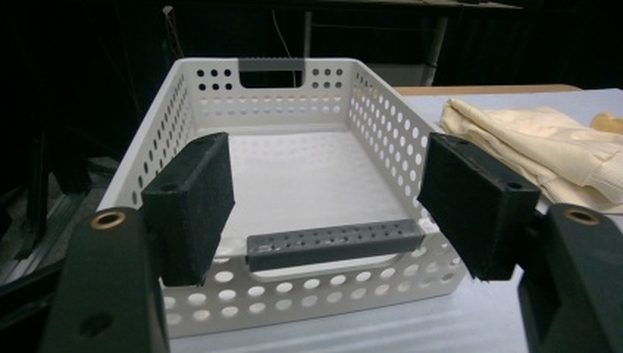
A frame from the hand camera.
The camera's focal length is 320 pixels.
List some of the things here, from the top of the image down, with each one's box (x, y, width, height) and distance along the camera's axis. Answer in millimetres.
white plastic basket: [98, 59, 368, 279]; 367 mm
beige cloth: [441, 99, 182, 114]; 288 mm

